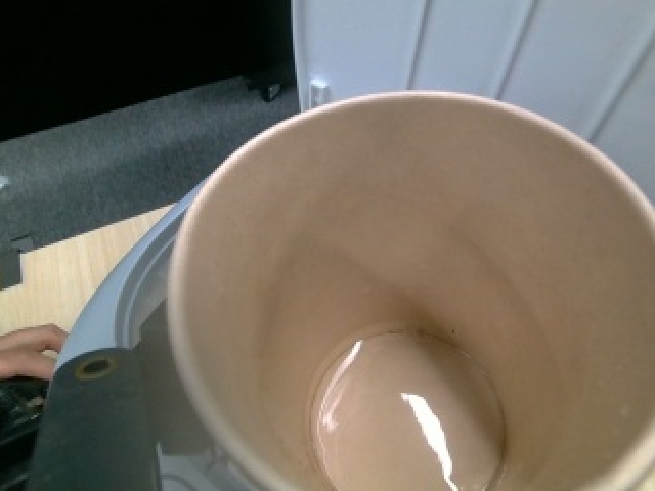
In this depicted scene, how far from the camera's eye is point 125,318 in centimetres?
16.7

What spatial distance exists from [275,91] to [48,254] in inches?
45.91

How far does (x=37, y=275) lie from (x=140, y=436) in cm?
48.9

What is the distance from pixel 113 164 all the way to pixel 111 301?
1393 millimetres

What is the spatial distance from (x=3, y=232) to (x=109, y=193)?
11.53 inches

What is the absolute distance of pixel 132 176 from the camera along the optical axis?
54.28 inches

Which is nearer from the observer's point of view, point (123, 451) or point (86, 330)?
point (123, 451)

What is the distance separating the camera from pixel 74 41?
1.202 meters

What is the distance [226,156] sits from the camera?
55.33 inches

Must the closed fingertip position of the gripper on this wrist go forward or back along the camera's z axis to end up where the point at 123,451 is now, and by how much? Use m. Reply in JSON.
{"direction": "back", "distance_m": 0.059}

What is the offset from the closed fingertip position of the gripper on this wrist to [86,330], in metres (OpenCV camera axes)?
(-0.101, 0.024, 0.051)

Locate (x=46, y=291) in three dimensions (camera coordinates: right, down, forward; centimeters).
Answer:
(-27.6, 4.5, 45.3)

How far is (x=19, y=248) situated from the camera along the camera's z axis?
4.134ft

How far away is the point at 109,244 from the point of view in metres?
0.481

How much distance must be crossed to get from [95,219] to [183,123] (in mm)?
419

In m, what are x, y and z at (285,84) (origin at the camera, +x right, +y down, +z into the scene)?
(-0.141, -0.553, 1.538)

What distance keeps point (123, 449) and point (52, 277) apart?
48.1 cm

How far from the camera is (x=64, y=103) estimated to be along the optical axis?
4.296 feet

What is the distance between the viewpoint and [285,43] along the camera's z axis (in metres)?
1.456

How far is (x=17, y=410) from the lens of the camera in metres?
0.285

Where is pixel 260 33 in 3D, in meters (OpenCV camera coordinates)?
(-0.205, -0.660, 1.394)
